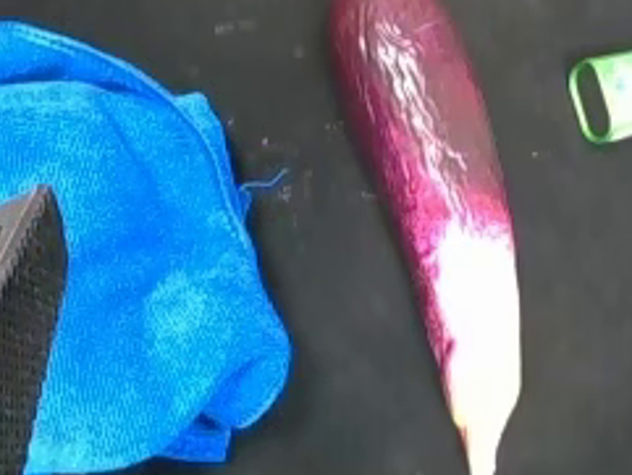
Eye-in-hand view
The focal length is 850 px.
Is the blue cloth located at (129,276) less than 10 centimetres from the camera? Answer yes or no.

No.

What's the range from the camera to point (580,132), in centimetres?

32

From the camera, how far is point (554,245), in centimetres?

31

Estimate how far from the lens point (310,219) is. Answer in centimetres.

29

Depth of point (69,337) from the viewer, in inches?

9

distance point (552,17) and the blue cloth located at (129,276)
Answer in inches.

8

